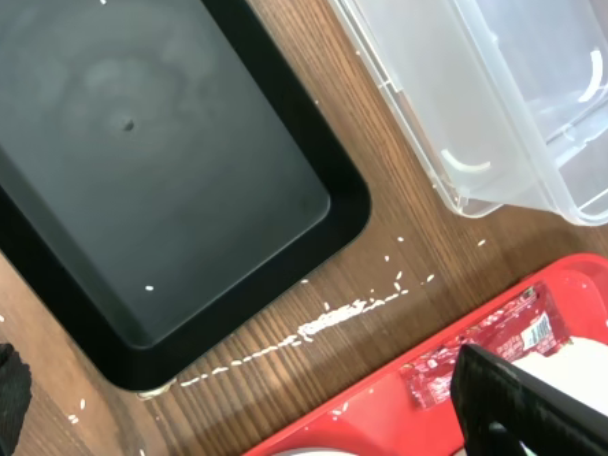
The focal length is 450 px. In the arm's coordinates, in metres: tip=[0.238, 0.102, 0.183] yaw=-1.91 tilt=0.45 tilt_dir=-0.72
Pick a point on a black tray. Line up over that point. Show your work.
Black tray: pixel (85, 84)
Spot straight below the gripper: (185, 249)
Offset right in the image ≈ -0.062 m
Offset up in the image ≈ 0.103 m
Image right, in the arm's axes = (cos(yaw), sin(yaw)) = (cos(-1.91), sin(-1.91)) = (-0.333, -0.943)
Image up, in the arm's axes = (-sin(yaw), cos(yaw)) = (0.943, -0.333)
Move = offset right * image right + offset up * image up = -0.062 * (-0.333, -0.943) + 0.103 * (0.943, -0.333) = (0.118, 0.024) m
Goal = tip + move = (0.238, 0.102) + (0.118, 0.024) = (0.356, 0.126) m
Length of the move = sqrt(0.118^2 + 0.024^2) = 0.120 m
Lined up before the move (within 0.02 m)? 0.120 >= 0.02, so no
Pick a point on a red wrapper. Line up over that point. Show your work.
Red wrapper: pixel (521, 330)
Spot straight below the gripper: (185, 249)
Offset right in the image ≈ 0.248 m
Offset up in the image ≈ -0.063 m
Image right, in the arm's axes = (cos(yaw), sin(yaw)) = (cos(-1.91), sin(-1.91)) = (-0.333, -0.943)
Image up, in the arm's axes = (-sin(yaw), cos(yaw)) = (0.943, -0.333)
Move = offset right * image right + offset up * image up = 0.248 * (-0.333, -0.943) + (-0.063) * (0.943, -0.333) = (-0.142, -0.213) m
Goal = tip + move = (0.238, 0.102) + (-0.142, -0.213) = (0.096, -0.111) m
Length of the move = sqrt((-0.142)^2 + (-0.213)^2) = 0.256 m
Lined up before the move (within 0.02 m)? 0.256 >= 0.02, so no
